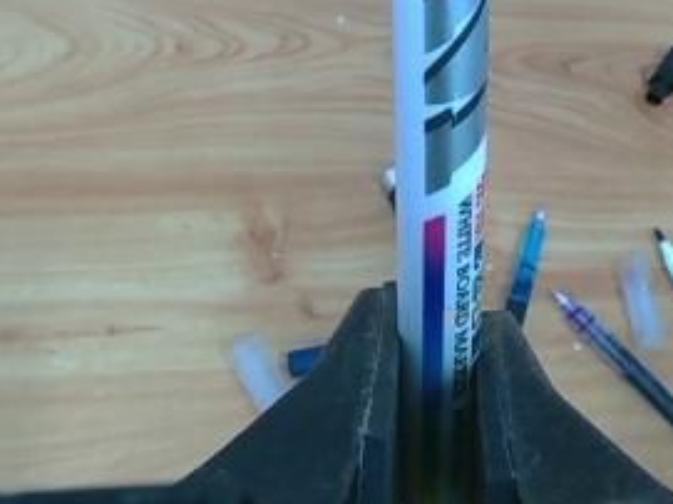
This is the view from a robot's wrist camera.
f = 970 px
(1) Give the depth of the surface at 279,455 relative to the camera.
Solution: I'd say 3.5 inches.
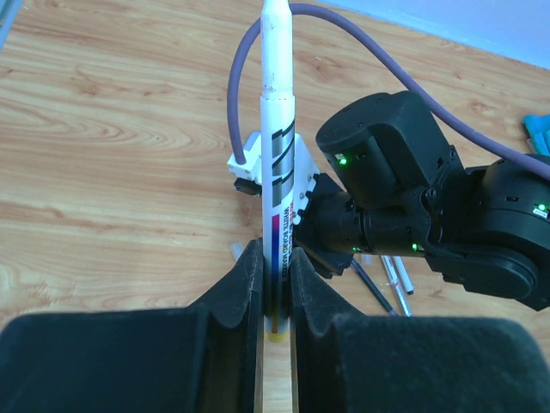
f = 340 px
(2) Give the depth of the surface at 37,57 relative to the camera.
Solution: I'd say 16.7 inches.
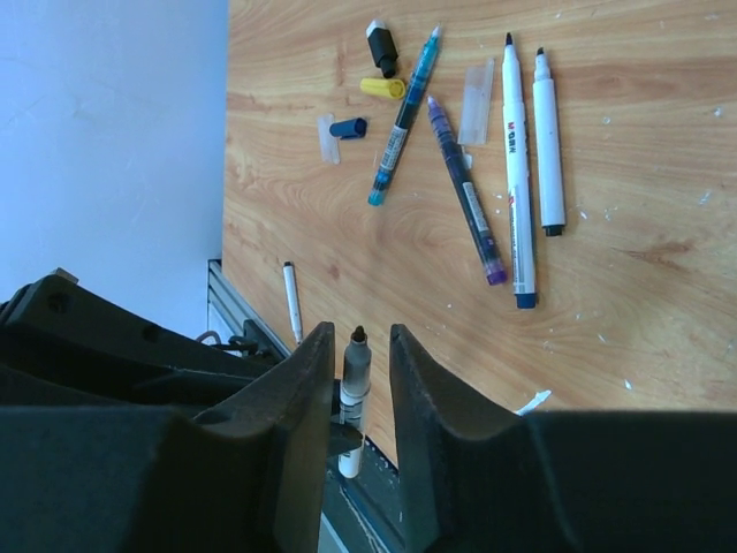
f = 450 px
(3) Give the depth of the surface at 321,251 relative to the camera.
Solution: I'd say 16.2 inches.
